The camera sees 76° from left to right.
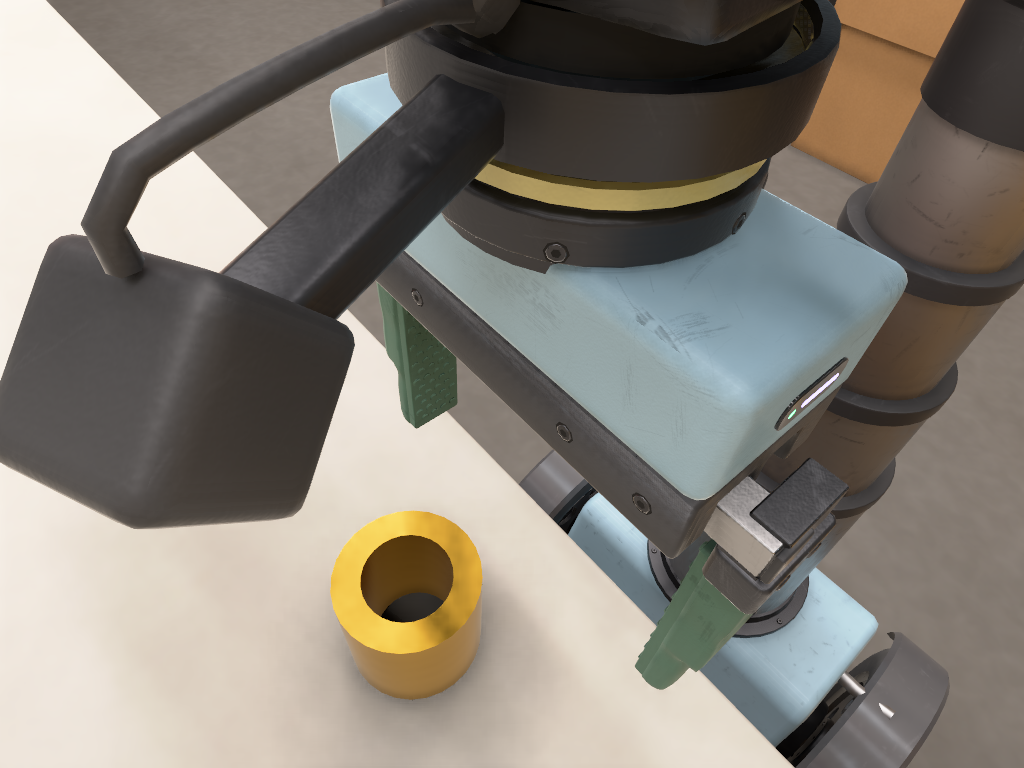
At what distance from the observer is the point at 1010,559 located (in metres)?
1.248

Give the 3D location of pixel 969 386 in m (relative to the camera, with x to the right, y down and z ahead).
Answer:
(1.077, 0.006, 1.542)

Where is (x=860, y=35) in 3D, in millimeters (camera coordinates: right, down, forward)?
(1025, -1025, 1925)

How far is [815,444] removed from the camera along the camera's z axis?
20.97 inches

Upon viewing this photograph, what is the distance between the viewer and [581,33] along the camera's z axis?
0.264 ft

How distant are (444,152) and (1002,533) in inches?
62.24

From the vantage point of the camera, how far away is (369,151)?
0.262ft

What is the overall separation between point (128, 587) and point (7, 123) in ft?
1.418

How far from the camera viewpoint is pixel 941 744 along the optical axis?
1.030 meters

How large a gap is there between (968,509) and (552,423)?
1.515 metres

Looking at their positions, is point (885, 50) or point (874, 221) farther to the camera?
point (885, 50)

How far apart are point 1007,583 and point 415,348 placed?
143.3cm

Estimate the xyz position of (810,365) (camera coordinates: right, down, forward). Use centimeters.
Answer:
(4.4, -0.3, 9.6)

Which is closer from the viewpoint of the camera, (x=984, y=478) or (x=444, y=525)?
(x=444, y=525)

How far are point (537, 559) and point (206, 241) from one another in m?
0.298

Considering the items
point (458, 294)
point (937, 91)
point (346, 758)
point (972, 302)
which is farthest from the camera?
point (972, 302)

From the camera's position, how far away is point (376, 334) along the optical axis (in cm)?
156.3

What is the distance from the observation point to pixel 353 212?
7.5 cm

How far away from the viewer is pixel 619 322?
99 millimetres

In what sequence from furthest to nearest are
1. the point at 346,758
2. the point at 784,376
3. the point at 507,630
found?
the point at 507,630 > the point at 346,758 > the point at 784,376

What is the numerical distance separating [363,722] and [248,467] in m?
0.213

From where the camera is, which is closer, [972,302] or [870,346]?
[972,302]

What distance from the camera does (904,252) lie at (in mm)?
422
